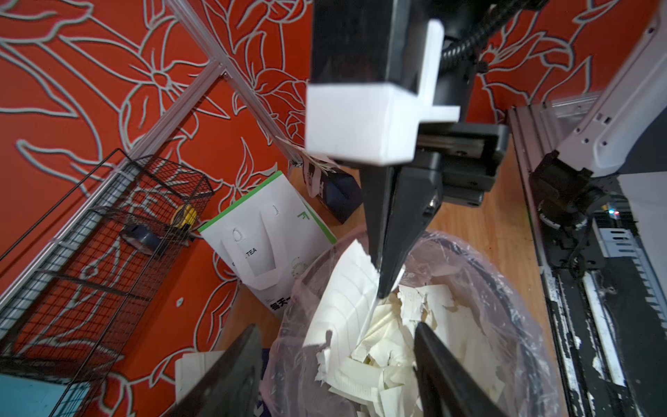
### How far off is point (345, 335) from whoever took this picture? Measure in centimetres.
Point (345, 335) sits about 13.9 centimetres away.

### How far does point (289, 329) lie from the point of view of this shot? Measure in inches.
About 10.5 inches from the camera.

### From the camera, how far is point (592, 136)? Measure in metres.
Roughly 0.309 metres.

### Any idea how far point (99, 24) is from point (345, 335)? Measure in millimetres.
714 millimetres or so.

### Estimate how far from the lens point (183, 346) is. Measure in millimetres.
Roughly 583 millimetres.

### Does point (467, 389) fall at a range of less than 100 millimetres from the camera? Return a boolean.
True

